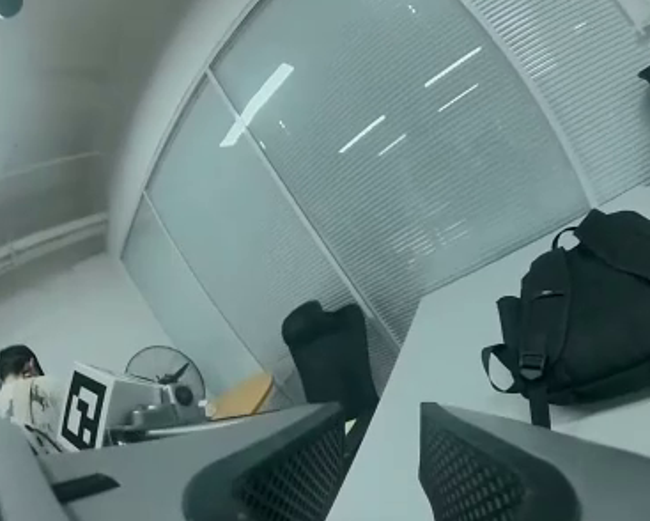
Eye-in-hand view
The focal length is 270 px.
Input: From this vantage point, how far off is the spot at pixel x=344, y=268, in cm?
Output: 126.8 cm
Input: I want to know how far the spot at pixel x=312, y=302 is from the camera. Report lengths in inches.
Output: 47.3 in
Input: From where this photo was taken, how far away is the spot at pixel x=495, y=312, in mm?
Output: 623 mm
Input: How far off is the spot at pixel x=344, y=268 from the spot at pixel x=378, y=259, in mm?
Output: 179 mm
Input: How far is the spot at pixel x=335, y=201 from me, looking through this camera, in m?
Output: 1.175 m
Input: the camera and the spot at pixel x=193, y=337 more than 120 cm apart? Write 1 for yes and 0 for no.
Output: 1
